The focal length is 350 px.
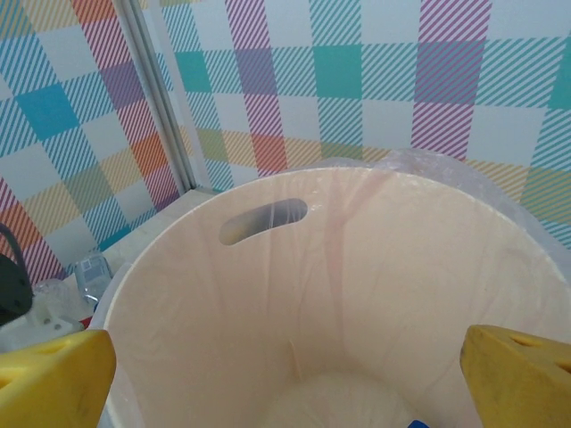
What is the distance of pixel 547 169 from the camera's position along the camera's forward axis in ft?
1.66

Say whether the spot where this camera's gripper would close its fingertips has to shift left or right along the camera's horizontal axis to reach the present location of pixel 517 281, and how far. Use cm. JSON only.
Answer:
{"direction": "right", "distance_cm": 14.7}

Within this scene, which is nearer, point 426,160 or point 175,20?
point 426,160

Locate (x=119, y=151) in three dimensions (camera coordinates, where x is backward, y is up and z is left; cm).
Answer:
(-81.9, 15.1, 38.1)

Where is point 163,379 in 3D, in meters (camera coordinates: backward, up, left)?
(-0.261, -0.123, 0.088)

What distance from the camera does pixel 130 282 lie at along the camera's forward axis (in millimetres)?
238

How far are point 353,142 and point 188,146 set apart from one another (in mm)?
471

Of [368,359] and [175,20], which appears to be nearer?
[368,359]

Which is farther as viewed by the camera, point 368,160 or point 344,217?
point 368,160

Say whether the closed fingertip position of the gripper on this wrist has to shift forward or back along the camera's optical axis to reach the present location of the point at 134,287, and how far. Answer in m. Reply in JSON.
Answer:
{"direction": "forward", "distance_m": 0.148}

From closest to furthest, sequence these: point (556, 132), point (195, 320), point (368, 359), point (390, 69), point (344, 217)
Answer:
1. point (195, 320)
2. point (344, 217)
3. point (368, 359)
4. point (556, 132)
5. point (390, 69)

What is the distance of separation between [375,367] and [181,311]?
0.27 metres

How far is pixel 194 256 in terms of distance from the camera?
11.90 inches

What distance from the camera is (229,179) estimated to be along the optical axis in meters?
0.91

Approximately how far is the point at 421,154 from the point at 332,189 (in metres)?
0.08

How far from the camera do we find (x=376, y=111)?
0.60 metres

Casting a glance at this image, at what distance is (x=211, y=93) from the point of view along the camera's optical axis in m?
0.78

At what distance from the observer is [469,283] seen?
27.3cm

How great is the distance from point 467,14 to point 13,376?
22.67 inches

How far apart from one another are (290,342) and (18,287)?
0.28 meters

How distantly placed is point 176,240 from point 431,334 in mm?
257

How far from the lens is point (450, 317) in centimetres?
30.8

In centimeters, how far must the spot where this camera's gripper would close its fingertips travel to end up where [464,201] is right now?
21.4

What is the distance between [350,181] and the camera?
1.039ft

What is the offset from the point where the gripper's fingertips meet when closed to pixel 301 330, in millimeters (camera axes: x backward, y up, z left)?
(-328, -103, -22)

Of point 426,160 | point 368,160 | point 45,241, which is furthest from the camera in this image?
point 45,241

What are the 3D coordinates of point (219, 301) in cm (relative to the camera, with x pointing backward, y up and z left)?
(-33.8, -8.4, 6.0)
